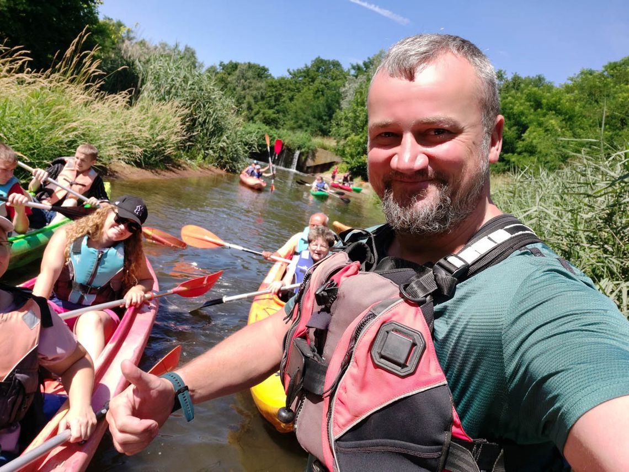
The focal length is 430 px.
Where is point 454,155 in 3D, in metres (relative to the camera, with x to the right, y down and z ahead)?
(0.35, -0.20, 1.07)

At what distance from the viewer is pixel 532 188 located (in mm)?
5637

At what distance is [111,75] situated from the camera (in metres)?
15.4

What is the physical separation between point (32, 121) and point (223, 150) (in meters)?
11.5

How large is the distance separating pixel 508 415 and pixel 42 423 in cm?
223

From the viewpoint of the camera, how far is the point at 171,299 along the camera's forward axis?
5508 millimetres

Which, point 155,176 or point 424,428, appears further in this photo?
point 155,176

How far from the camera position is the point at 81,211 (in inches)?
184

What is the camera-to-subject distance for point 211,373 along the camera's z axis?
1.21 metres

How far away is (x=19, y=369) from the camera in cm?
178

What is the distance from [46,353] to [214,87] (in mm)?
17446

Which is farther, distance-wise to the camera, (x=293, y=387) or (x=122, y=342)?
(x=122, y=342)

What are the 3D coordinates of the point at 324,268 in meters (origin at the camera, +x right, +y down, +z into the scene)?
(0.03, 0.09, 1.25)

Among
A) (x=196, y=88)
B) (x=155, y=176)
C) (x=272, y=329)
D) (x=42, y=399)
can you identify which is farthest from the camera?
(x=196, y=88)

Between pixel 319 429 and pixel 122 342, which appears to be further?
pixel 122 342

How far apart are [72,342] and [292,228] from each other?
9486 millimetres

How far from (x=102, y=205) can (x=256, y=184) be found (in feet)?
41.4

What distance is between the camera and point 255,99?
53625mm

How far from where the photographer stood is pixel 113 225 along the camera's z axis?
11.3 ft

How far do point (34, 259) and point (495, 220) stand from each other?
5808 millimetres

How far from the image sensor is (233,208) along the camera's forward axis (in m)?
12.0

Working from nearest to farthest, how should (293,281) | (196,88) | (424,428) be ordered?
1. (424,428)
2. (293,281)
3. (196,88)

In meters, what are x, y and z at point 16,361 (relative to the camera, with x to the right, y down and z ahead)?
(-1.23, 0.52, 1.77)
